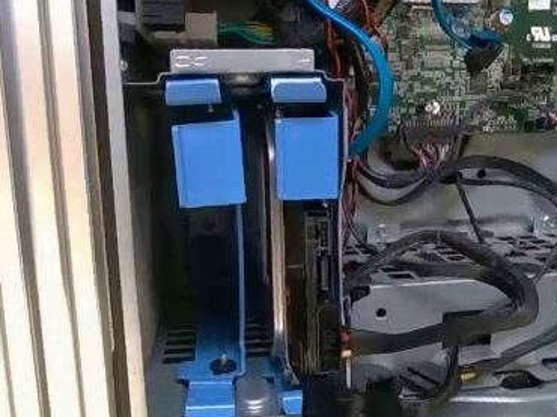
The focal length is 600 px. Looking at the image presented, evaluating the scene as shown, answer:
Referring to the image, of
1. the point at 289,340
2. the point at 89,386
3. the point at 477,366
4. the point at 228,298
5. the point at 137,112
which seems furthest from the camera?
the point at 89,386

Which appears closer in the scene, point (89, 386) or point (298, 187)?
point (298, 187)

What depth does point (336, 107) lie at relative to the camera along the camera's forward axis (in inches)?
7.61

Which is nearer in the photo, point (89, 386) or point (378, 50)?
point (378, 50)

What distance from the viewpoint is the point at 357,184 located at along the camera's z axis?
338 millimetres

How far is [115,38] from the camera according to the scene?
168 millimetres

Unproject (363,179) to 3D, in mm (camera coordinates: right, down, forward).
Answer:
(49, -16, 340)

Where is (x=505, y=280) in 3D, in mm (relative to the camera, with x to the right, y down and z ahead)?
(102, 33, 265)

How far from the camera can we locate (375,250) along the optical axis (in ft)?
1.077

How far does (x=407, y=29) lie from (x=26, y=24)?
203 millimetres

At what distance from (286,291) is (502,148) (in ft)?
0.686

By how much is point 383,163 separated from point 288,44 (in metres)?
0.104

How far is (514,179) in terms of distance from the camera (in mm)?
355

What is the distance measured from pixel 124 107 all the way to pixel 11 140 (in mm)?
182

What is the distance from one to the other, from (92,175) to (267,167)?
0.535 feet

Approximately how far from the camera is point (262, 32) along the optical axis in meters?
0.259

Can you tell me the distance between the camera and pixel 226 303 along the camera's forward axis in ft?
1.018

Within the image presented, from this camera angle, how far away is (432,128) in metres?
0.328

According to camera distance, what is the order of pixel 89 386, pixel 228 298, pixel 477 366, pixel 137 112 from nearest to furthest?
pixel 137 112 < pixel 477 366 < pixel 228 298 < pixel 89 386

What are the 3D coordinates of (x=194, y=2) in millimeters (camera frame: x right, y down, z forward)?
(-43, -105, 308)

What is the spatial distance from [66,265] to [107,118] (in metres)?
0.189

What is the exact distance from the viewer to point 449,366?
254 millimetres
